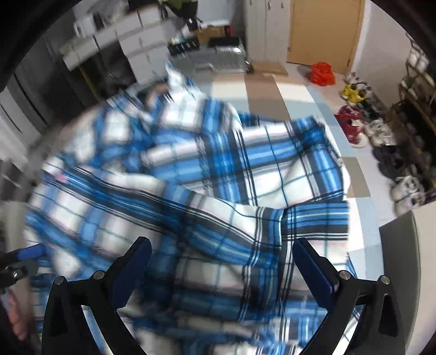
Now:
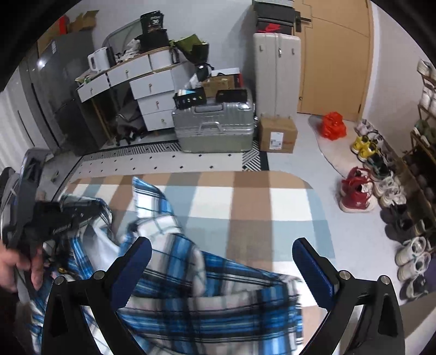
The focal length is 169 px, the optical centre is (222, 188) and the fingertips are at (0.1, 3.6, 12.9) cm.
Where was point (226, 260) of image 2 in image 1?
[255, 114]
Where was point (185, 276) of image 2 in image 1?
[220, 128]
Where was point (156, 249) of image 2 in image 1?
[189, 110]
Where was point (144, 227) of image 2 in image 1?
[176, 95]
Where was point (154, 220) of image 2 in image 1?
[187, 90]
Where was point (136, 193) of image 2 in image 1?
[169, 71]
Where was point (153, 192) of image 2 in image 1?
[181, 76]
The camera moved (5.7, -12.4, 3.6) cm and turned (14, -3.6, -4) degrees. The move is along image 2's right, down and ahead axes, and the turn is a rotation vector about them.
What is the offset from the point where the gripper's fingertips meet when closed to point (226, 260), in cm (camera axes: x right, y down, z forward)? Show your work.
Match in image 1: (255, 114)
Lens distortion: too large to triangulate
Depth ≈ 18.6 cm
Right of the camera ≈ 0.4 cm
Down from the camera ≈ 8.4 cm
Offset = (right, down, depth) - fingertips = (0.4, 8.4, 18.6) - (0.1, 3.6, 12.9) = (0.3, 4.8, 5.7) cm
Between the fingers? no
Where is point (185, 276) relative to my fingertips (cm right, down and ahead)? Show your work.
Match in image 1: (220, 128)
Lens distortion: too large to triangulate
Depth ≈ 17.1 cm
Right of the camera ≈ -4.2 cm
Down from the camera ≈ 10.0 cm
Offset = (right, down, depth) - fingertips = (-4.2, 10.0, 17.1) - (0.1, 3.6, 12.9) = (-4.3, 6.4, 4.2) cm
Between the fingers? no
